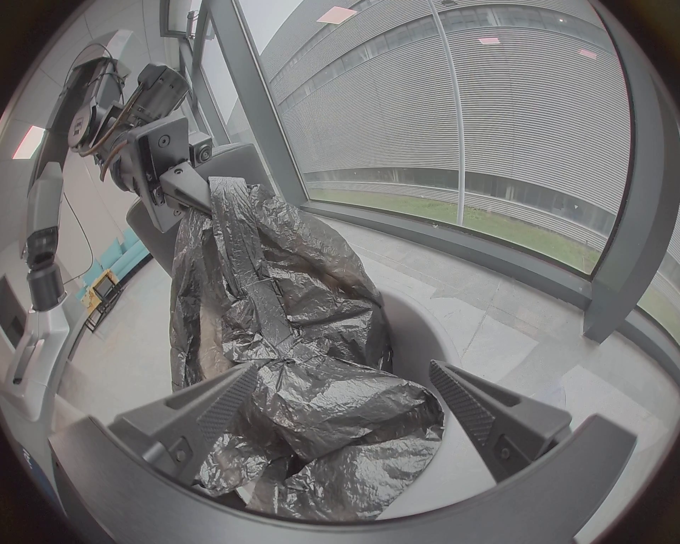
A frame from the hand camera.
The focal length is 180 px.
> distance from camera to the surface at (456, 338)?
From the lens, the surface at (456, 338) is about 33.5cm away.
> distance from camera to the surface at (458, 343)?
From the lens, the surface at (458, 343) is about 32.6cm away.
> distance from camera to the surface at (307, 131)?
From the lens, the surface at (307, 131) is about 74.4cm away.
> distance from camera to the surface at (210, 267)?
From the lens, the surface at (210, 267) is about 12.2cm away.
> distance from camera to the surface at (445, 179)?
From the lens, the surface at (445, 179) is about 46.1cm away.
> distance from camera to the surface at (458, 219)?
From the lens, the surface at (458, 219) is about 50.7cm away.
